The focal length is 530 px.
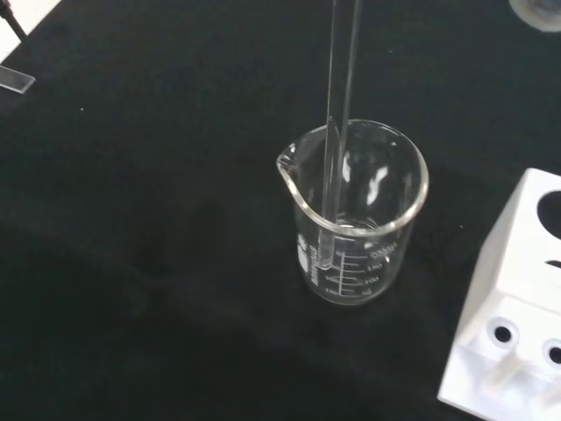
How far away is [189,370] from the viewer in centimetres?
31.3

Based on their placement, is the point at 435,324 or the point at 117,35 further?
the point at 117,35

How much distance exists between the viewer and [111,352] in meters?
0.32

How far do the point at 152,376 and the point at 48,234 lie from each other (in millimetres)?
127

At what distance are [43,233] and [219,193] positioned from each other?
0.12 meters

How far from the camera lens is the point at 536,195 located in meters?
0.26

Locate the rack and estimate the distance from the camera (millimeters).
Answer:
[513,325], 318 millimeters

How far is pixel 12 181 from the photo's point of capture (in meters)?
0.39

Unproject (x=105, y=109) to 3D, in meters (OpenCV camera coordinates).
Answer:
(-0.139, -0.080, 0.424)

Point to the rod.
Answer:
[337,132]

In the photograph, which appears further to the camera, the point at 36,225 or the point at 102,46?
the point at 102,46

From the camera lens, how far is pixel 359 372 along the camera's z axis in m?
0.31

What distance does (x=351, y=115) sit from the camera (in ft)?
1.35

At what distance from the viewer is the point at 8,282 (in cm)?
34.8

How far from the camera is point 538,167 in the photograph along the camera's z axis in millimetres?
378

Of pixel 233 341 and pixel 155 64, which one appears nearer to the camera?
pixel 233 341

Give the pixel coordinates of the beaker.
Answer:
[355,216]

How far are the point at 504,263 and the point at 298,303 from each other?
0.423 ft

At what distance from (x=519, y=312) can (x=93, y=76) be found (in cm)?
36.3

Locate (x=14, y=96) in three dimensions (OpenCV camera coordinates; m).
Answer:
(-0.216, -0.093, 0.435)
